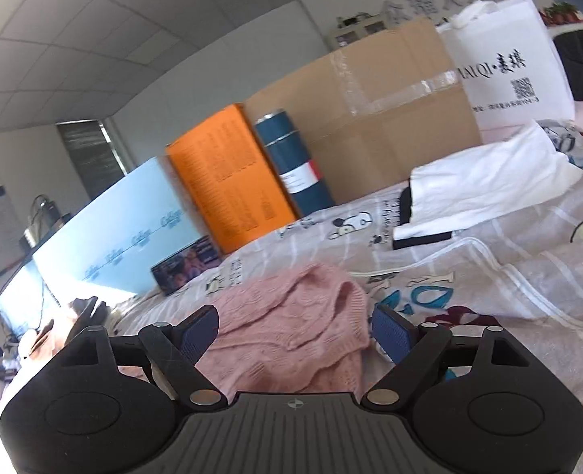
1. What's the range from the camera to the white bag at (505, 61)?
39.5 cm
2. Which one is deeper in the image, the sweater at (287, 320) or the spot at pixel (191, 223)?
The spot at pixel (191, 223)
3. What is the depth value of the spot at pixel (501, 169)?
30.8 cm
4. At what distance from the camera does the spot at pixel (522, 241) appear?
19.3 cm
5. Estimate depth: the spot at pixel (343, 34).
304.2 cm
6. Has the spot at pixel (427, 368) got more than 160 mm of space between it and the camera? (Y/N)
N
